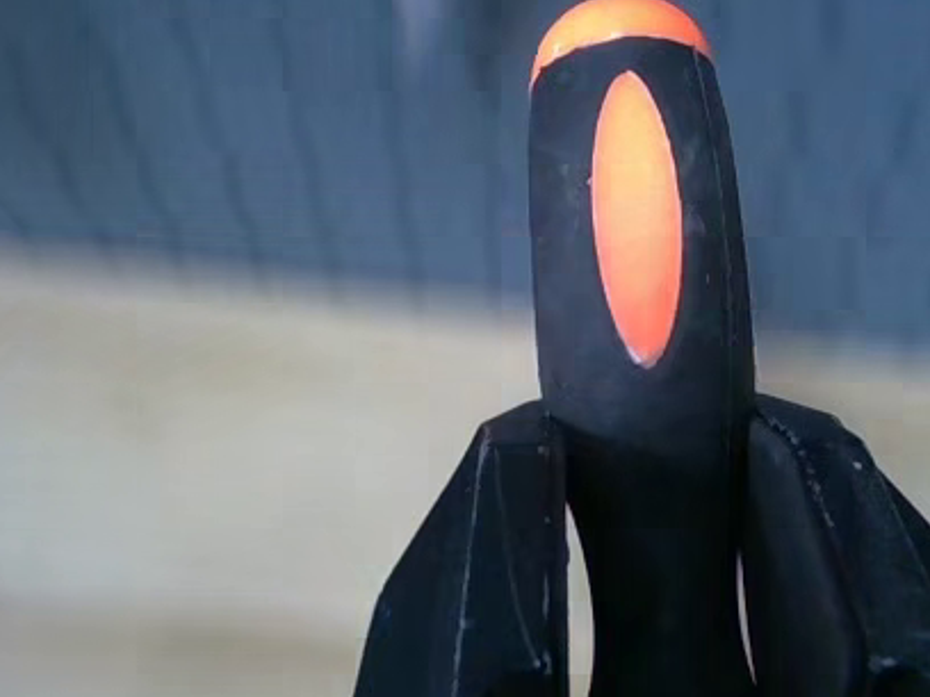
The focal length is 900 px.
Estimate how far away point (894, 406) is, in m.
0.243
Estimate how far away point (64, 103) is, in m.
0.216
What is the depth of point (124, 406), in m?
0.231
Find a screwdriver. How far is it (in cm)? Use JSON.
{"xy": [637, 324], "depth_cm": 9.0}
